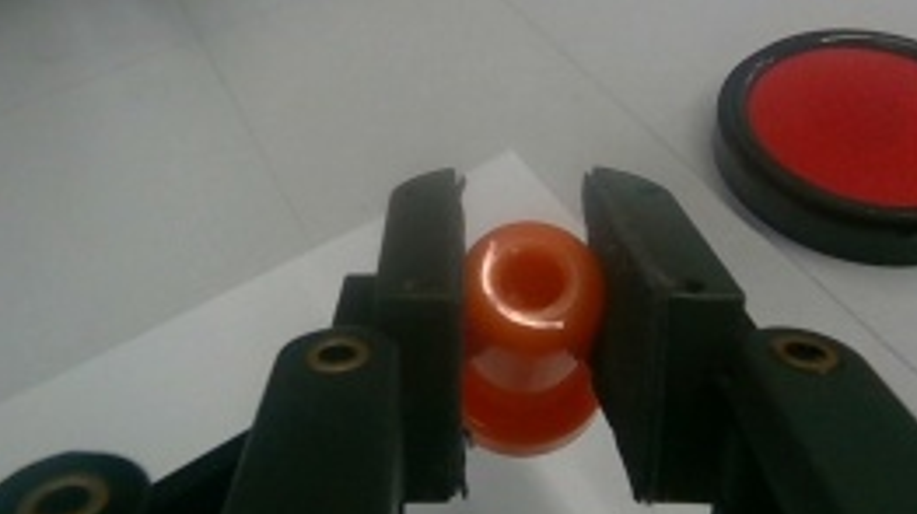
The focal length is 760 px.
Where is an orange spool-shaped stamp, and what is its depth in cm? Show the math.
Pixel: (533, 274)
Edge pixels: (530, 453), (537, 226)
Size in pixels = √((537 - 530)² + (453 - 226)²) = 227 px
Actual size ≈ 2.8 cm
Distance = focal length · actual size / size in pixels = 760 · 2.8 / 227 = 9.4 cm
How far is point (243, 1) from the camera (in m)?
0.26
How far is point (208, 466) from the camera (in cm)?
6.7
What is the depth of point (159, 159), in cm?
21.4
